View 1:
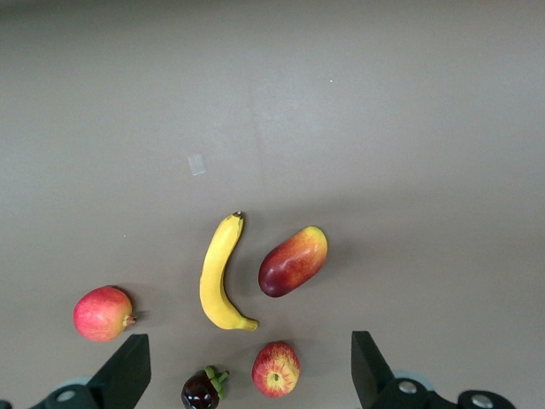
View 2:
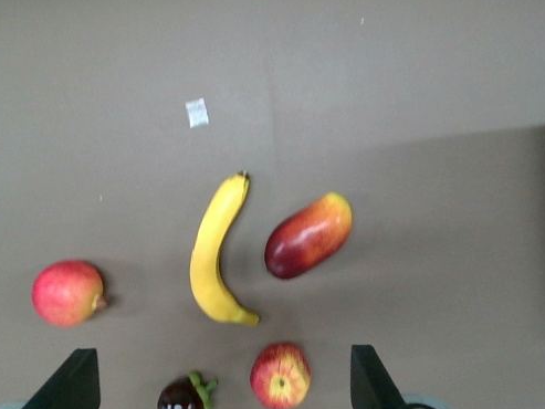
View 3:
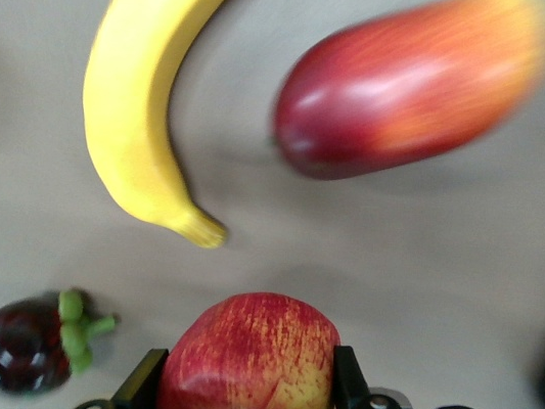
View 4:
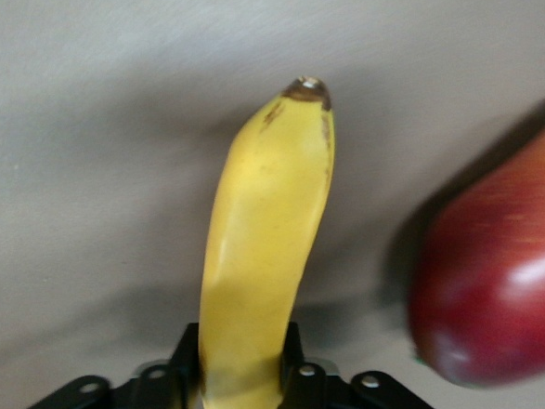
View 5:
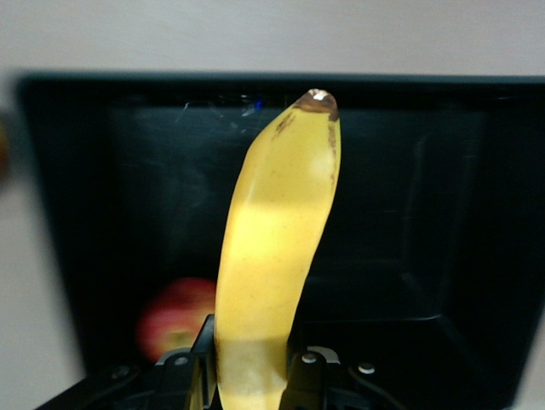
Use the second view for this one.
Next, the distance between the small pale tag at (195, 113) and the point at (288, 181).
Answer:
14.4 cm or so.
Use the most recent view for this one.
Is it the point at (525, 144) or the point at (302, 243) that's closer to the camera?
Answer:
Pretty sure it's the point at (302, 243).
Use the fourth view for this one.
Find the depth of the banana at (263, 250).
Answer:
It's about 10.9 cm away.
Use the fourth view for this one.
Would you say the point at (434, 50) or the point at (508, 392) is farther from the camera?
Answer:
I'd go with the point at (508, 392).
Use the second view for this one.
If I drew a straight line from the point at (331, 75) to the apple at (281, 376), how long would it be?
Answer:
roughly 35.9 cm
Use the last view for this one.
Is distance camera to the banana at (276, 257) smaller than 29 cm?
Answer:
Yes
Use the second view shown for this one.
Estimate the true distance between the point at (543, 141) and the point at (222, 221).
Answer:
Roughly 39.8 cm.
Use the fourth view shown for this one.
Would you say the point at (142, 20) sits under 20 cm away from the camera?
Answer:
Yes
